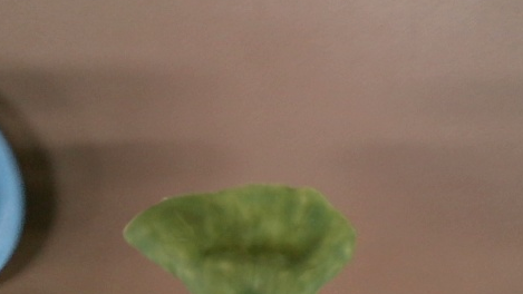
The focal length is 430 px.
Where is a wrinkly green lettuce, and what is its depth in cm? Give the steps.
Pixel: (253, 248)
Edges: (191, 291), (301, 188)
Span in the image = sqrt((301 - 191)**2 + (291 - 188)**2) = 151 px
Real span ~ 5.2 cm
Distance from the camera = focal length * real span / span in the image = 430 * 5.2 / 151 = 14.8 cm
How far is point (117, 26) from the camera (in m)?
0.31
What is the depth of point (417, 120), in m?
0.35
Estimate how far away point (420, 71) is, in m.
0.34
